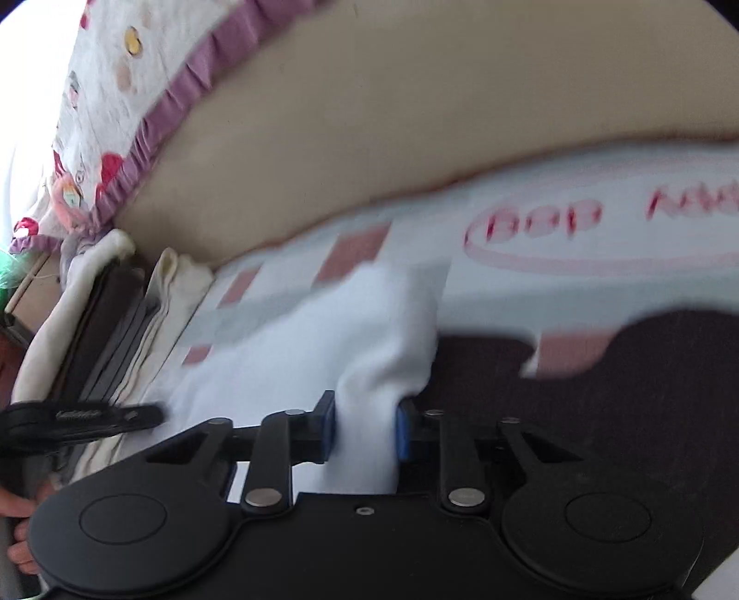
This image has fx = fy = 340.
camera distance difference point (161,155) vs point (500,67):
8 inches
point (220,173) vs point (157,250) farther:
point (157,250)
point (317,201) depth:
15 inches
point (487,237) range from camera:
8 inches
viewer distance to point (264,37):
8 inches
